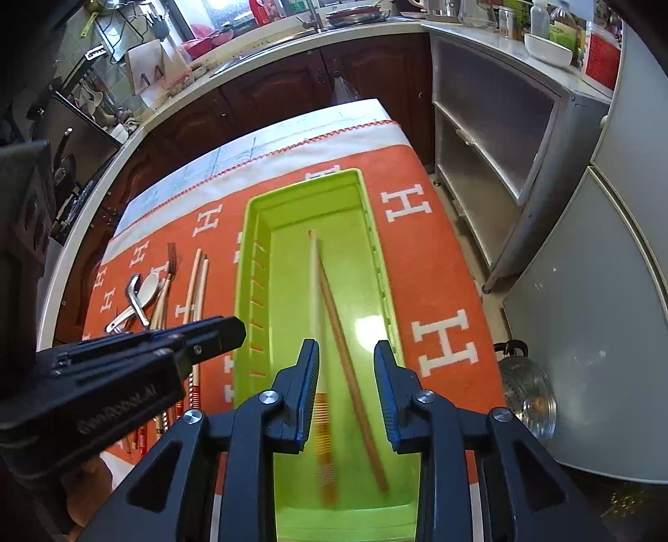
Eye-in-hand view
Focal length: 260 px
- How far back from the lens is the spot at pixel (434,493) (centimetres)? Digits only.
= 4.0
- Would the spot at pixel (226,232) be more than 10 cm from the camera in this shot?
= Yep
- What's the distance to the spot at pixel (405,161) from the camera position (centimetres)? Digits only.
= 28.4
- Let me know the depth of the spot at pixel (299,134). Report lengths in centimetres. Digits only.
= 37.2
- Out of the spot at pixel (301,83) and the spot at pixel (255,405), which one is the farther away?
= spot at pixel (301,83)
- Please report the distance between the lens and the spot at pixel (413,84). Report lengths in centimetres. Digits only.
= 70.9
